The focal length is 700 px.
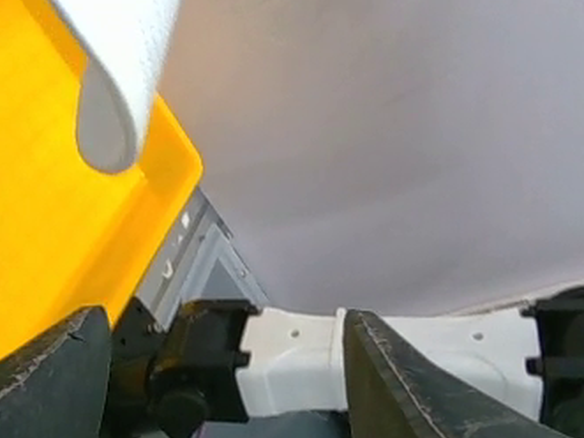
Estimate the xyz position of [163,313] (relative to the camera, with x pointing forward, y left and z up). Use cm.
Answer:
(66.4, 12.6, -9.2)

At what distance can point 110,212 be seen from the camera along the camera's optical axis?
637 mm

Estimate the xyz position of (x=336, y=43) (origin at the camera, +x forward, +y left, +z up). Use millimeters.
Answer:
(661, -40, 164)

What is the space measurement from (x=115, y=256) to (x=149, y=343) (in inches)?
3.49

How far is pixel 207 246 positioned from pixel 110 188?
156mm

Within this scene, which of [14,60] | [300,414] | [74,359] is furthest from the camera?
[300,414]

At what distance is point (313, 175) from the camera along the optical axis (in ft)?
2.461

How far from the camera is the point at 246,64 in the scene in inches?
27.09

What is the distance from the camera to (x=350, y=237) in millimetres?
787

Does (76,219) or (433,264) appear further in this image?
(433,264)

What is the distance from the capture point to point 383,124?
701 mm

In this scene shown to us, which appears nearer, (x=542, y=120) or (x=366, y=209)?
(x=542, y=120)

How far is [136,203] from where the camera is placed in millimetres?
655

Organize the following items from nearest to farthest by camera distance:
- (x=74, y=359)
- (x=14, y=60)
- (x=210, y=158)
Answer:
1. (x=74, y=359)
2. (x=14, y=60)
3. (x=210, y=158)

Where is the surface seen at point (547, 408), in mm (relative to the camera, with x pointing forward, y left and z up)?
(416, -151, -113)

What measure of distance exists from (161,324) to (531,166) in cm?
39.4

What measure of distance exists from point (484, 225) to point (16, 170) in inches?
18.57

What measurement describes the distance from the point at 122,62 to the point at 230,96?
20.59 inches

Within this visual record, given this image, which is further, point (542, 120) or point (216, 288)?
point (216, 288)

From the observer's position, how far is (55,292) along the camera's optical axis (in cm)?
54.3

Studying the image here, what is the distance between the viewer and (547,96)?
2.152 feet

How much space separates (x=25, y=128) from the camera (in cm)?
57.5

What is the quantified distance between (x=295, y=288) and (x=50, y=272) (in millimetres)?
360
